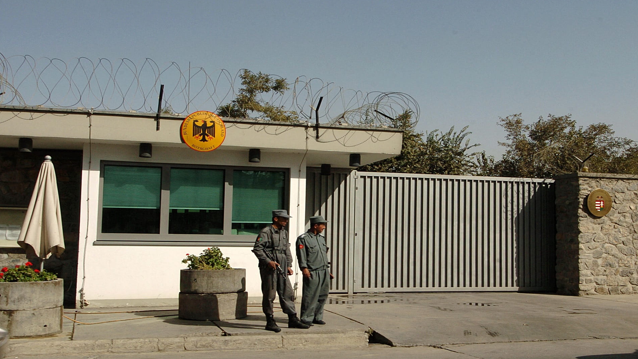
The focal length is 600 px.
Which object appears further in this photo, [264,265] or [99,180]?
[99,180]

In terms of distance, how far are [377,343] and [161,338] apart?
9.66 feet

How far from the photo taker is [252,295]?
36.7 feet

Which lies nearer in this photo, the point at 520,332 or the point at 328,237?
the point at 520,332

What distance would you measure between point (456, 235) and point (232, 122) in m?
5.87

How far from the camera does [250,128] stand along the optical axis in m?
10.9

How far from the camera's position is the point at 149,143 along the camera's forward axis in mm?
10628

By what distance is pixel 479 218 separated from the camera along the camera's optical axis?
13.7 metres

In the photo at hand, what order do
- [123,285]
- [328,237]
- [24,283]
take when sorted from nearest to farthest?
[24,283]
[123,285]
[328,237]

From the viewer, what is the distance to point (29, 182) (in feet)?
37.1

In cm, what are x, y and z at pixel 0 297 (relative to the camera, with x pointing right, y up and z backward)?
(-413, -154, -778)

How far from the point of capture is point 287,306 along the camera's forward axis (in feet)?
27.4

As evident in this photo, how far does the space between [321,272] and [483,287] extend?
625 centimetres

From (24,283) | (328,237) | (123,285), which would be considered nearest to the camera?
(24,283)

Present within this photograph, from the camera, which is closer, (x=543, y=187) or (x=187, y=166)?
(x=187, y=166)

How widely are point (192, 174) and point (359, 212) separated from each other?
3768 mm

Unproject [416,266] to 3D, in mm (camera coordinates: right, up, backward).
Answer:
(2159, -1932, -13271)

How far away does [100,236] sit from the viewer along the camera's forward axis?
10.6 meters

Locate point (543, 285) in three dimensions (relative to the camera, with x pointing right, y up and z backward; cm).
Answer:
(523, -247, -1396)

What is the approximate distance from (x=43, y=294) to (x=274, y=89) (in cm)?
2180

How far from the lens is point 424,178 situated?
44.0 ft

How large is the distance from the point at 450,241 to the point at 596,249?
3.20 m

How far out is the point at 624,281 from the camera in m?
13.4
